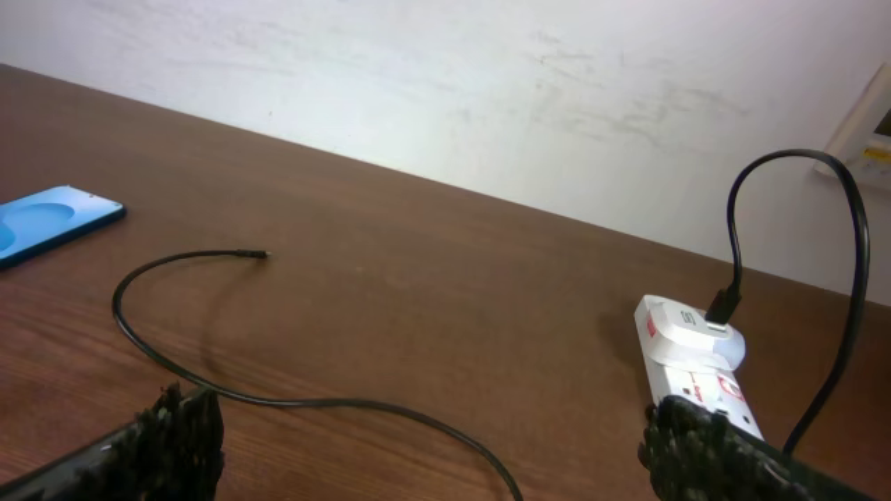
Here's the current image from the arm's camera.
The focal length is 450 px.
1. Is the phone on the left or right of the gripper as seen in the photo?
left
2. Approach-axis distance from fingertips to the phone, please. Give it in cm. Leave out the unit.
27.9
